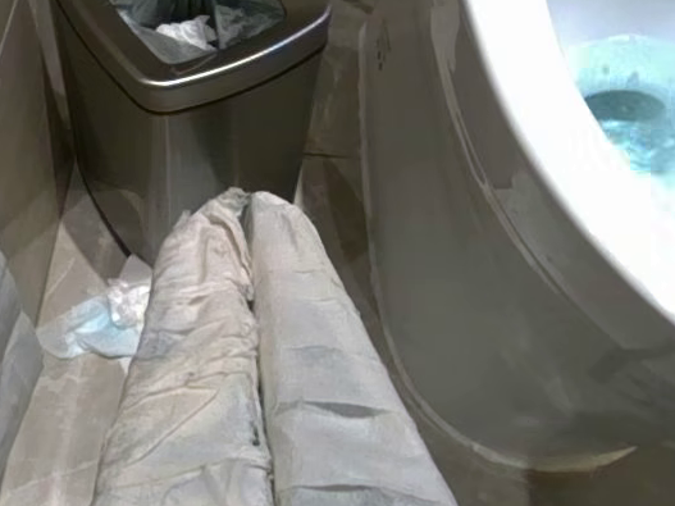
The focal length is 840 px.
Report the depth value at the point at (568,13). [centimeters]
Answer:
66.6cm.
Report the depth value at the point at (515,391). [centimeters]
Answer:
70.2cm.
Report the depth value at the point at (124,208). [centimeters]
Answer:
76.7cm.
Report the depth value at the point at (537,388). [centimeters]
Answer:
66.0cm.
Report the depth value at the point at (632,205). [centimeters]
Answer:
43.7cm.
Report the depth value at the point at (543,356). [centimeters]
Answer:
57.8cm.
